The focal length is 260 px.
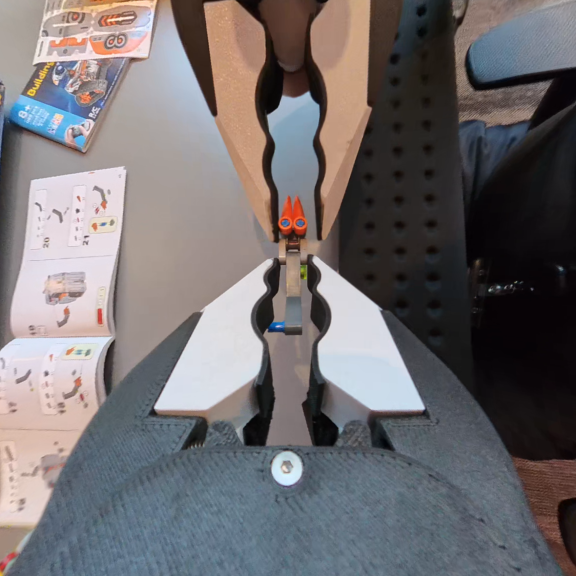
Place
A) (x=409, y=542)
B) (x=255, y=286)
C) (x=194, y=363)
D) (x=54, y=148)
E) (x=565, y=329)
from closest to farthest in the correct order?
(x=409, y=542)
(x=194, y=363)
(x=255, y=286)
(x=565, y=329)
(x=54, y=148)

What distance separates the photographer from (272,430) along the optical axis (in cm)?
23.6

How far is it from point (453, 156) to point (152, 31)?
363 millimetres

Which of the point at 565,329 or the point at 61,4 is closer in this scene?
the point at 565,329

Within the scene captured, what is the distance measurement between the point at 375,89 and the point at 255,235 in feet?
0.541

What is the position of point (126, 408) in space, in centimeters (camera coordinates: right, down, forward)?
(-3.9, 2.9, 6.6)

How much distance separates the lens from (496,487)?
50 millimetres

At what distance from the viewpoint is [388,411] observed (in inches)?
2.49

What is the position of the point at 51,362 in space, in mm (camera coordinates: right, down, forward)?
(-229, 73, 265)

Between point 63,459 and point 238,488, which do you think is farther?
point 63,459

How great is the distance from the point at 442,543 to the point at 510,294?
26.4cm

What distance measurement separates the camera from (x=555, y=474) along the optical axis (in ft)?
2.498

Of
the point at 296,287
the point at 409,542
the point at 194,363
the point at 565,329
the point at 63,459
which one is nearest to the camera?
the point at 409,542

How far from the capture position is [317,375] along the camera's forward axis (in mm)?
73

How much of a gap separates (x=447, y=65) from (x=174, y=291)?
12.54 inches

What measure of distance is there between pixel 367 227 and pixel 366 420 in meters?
0.181

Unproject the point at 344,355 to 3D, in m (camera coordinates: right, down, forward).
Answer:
(0.017, 0.020, 0.078)

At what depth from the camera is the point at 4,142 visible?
337mm

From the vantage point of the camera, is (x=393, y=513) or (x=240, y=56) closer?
(x=393, y=513)

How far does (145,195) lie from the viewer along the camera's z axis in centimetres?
28.8

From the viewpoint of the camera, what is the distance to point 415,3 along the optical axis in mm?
227

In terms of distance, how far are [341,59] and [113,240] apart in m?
0.275

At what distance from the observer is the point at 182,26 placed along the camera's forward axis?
0.111 metres
